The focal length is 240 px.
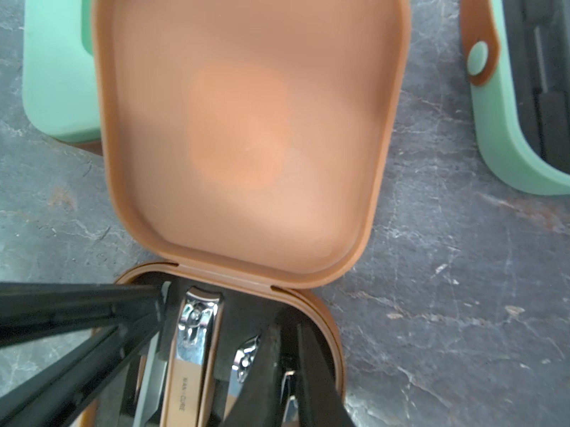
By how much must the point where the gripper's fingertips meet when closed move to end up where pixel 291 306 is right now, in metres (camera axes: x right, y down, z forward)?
(0.000, -0.012, 0.006)

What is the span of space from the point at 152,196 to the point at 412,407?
0.447 feet

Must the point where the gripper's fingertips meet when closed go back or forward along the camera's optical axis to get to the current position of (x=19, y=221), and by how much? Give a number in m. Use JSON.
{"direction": "forward", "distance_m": 0.048}

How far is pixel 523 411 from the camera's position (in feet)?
0.315

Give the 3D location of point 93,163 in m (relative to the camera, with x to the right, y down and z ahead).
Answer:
(-0.110, -0.027, 0.139)

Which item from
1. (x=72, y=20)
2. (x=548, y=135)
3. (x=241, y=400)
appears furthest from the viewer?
(x=72, y=20)

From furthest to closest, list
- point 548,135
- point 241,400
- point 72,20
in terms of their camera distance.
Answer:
point 72,20 → point 548,135 → point 241,400

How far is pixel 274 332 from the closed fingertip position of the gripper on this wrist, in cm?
1.2

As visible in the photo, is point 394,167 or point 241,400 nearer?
point 241,400

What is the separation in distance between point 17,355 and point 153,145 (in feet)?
0.475

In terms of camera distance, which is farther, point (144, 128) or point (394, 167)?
point (394, 167)

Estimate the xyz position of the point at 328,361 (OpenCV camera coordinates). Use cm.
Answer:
(1.8, 5.7, 10.1)

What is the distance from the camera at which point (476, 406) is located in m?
0.099

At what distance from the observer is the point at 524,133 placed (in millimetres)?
88

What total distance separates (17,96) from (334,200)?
0.687 feet

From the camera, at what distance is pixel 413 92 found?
113mm

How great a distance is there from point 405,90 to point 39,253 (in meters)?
0.215

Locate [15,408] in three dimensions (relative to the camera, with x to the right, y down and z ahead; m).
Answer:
(-0.081, 0.055, 0.075)

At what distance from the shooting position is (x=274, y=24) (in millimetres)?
80

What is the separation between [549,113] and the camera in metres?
0.088

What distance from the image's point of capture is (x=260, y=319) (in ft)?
0.346

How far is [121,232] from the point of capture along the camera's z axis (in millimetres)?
133

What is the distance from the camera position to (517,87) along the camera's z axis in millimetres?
89

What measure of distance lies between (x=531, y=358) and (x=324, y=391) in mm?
96

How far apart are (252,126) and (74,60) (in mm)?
100

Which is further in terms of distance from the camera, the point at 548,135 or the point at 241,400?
the point at 548,135

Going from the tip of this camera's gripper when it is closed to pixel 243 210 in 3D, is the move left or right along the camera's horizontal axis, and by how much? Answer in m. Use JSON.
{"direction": "left", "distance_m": 0.019}
